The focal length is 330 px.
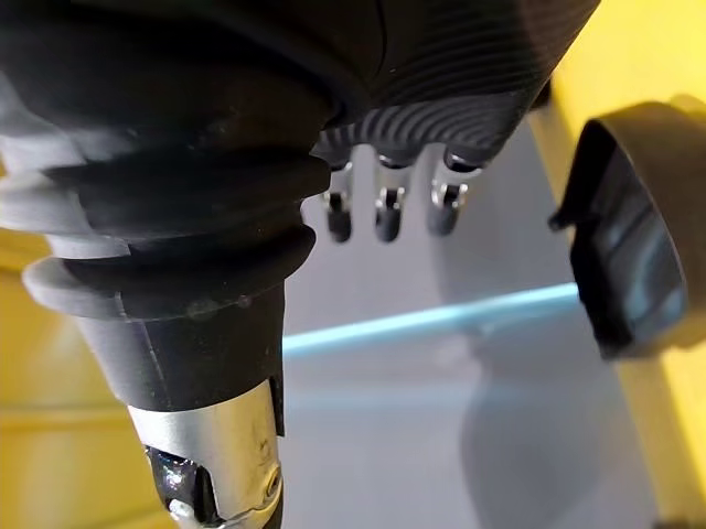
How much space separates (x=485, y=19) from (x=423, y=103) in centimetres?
2.1

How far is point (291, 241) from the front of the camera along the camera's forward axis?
0.071 metres

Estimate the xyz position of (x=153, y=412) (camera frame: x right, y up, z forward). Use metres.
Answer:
(-0.045, -0.032, 0.079)

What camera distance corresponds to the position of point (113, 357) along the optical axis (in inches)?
2.80

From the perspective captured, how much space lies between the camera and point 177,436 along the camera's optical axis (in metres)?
0.082

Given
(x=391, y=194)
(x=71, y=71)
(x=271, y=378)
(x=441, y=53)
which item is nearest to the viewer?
(x=71, y=71)

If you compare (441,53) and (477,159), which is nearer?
(441,53)

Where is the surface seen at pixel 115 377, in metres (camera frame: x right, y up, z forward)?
(-0.052, -0.022, 0.075)

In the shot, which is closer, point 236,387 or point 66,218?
point 66,218

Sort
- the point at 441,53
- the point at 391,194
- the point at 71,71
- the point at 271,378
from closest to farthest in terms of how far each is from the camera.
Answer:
the point at 71,71 < the point at 441,53 < the point at 271,378 < the point at 391,194

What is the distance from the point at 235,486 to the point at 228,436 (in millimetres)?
20

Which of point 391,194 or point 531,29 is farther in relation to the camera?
point 391,194

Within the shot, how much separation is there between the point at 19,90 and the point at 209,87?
22mm

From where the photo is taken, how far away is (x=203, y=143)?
49mm

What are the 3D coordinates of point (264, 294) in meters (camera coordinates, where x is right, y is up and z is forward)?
(-0.018, -0.004, 0.076)

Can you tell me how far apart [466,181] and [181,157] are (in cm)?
13.1

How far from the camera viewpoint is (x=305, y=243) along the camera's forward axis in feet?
0.245

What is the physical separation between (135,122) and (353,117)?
4.1 centimetres

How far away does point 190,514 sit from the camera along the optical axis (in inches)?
3.73

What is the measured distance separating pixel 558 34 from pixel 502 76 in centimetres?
1.2

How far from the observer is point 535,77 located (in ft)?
0.253

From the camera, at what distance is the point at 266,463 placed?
0.098 meters

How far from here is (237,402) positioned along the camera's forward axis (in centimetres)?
8.3
